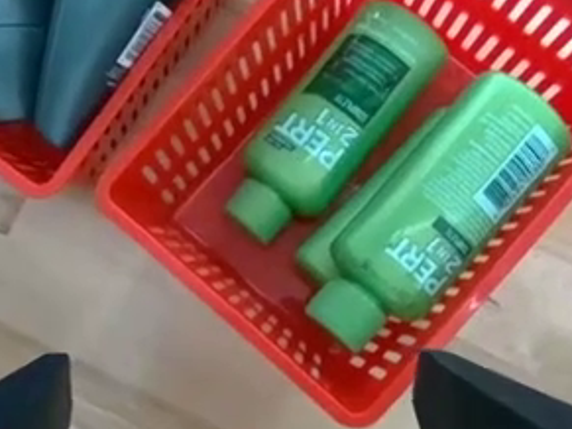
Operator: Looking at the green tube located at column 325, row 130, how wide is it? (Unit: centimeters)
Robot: It measures about 3.6 cm.
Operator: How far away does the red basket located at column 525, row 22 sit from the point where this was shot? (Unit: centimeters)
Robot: It's roughly 22.3 cm from the lens.
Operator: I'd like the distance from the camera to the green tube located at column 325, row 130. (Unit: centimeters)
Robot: The green tube located at column 325, row 130 sits about 23.2 cm away.
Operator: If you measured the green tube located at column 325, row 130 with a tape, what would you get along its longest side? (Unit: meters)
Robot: 0.098 m, roughly.
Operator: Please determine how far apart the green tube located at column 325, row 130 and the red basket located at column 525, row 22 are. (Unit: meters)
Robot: About 0.079 m.
